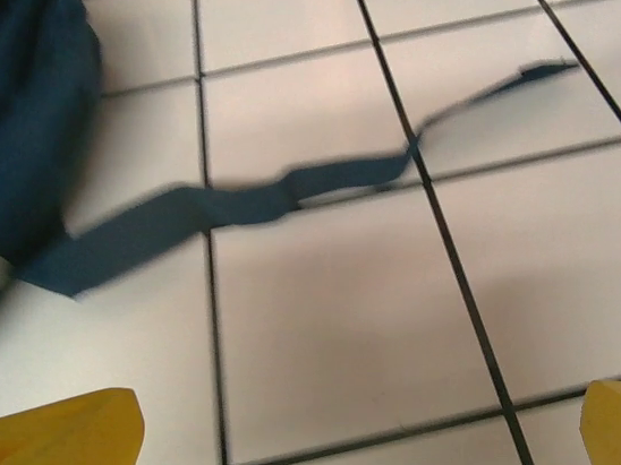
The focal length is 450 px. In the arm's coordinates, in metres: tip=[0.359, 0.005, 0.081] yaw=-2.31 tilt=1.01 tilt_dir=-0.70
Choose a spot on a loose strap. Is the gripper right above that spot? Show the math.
Loose strap: pixel (248, 201)
Going straight down, the gripper lands at: (373, 451)
Offset right in the image: about -0.052 m
Offset up in the image: about 0.103 m
Image right, in the arm's axes = (cos(yaw), sin(yaw)) = (cos(-2.31), sin(-2.31)) = (-0.674, -0.739)
Image up, in the arm's axes = (-sin(yaw), cos(yaw)) = (0.739, -0.674)
Move = offset right * image right + offset up * image up = -0.052 * (-0.674, -0.739) + 0.103 * (0.739, -0.674) = (0.111, -0.031) m
Goal = tip + move = (0.359, 0.005) + (0.111, -0.031) = (0.470, -0.026) m
Length of the move = sqrt(0.111^2 + (-0.031)^2) = 0.115 m
Lined up (within 0.02 m)? 0.115 >= 0.02, so no
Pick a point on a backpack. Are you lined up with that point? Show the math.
Backpack: pixel (37, 105)
Going straight down, the gripper lands at: (373, 451)
Offset right in the image: about -0.133 m
Offset up in the image: about 0.128 m
Image right, in the arm's axes = (cos(yaw), sin(yaw)) = (cos(-2.31), sin(-2.31)) = (-0.674, -0.739)
Image up, in the arm's axes = (-sin(yaw), cos(yaw)) = (0.739, -0.674)
Move = offset right * image right + offset up * image up = -0.133 * (-0.674, -0.739) + 0.128 * (0.739, -0.674) = (0.184, 0.012) m
Goal = tip + move = (0.359, 0.005) + (0.184, 0.012) = (0.543, 0.017) m
Length of the move = sqrt(0.184^2 + 0.012^2) = 0.184 m
Lined up (within 0.02 m)? 0.184 >= 0.02, so no
